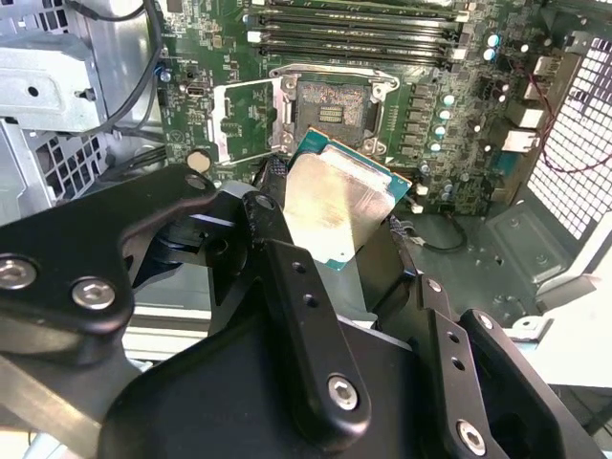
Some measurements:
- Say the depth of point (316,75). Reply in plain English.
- It's 29.5 cm away.
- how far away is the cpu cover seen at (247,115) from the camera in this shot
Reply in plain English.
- That's 31.7 cm.
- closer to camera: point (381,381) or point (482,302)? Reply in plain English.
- Point (381,381) sits closer.
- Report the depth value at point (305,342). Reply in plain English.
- Somewhere near 6.8 cm.
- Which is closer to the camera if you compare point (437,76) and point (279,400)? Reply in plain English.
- Point (279,400), I think.
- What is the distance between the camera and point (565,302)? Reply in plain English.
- About 23.5 cm.
